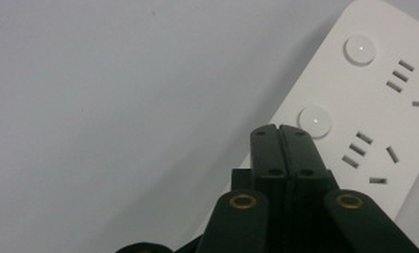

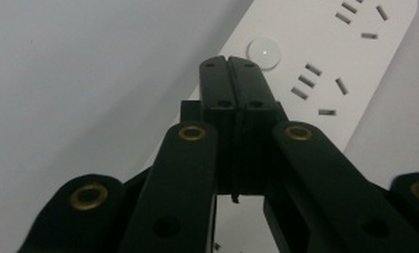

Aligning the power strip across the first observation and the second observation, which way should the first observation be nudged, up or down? up
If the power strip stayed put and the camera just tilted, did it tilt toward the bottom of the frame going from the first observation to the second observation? yes
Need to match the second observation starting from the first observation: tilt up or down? down
